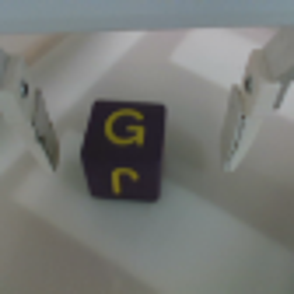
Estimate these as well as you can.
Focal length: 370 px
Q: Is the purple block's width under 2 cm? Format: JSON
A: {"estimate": false}
